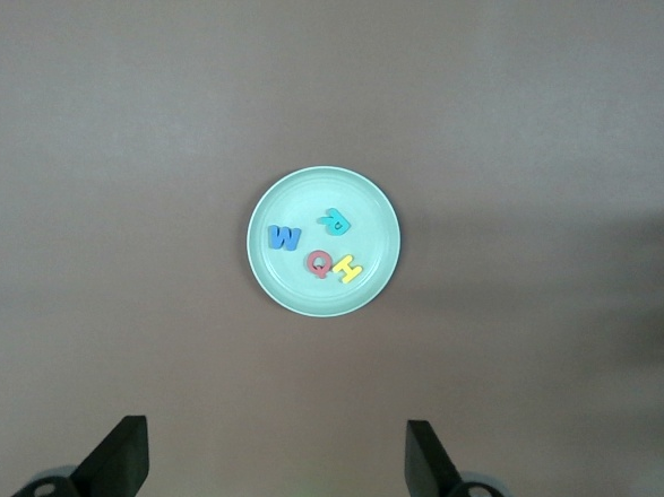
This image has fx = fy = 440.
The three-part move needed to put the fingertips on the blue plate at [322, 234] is 3.3 centimetres right, 8.0 centimetres up and 43.2 centimetres forward.
